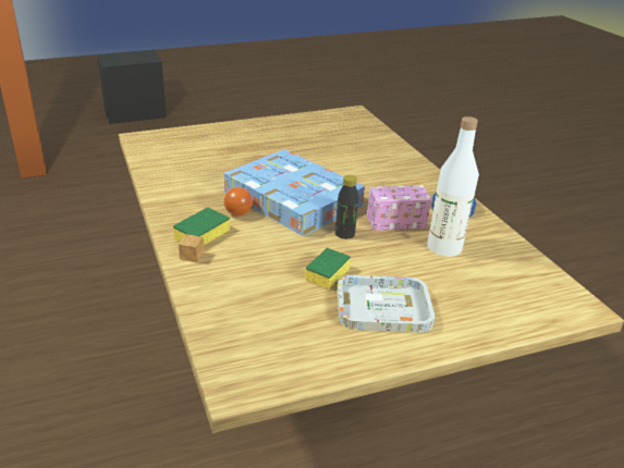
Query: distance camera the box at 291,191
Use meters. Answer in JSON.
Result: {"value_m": 1.50}
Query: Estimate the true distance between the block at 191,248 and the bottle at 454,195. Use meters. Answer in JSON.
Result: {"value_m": 0.56}
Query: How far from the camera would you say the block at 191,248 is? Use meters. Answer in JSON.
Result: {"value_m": 1.31}
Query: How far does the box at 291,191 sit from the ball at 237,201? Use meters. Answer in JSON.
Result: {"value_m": 0.13}
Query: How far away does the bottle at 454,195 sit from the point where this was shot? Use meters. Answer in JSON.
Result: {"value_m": 1.32}
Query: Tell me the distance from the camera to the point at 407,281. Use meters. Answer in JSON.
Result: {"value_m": 1.29}
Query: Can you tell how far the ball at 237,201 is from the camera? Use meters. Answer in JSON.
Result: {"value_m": 1.46}
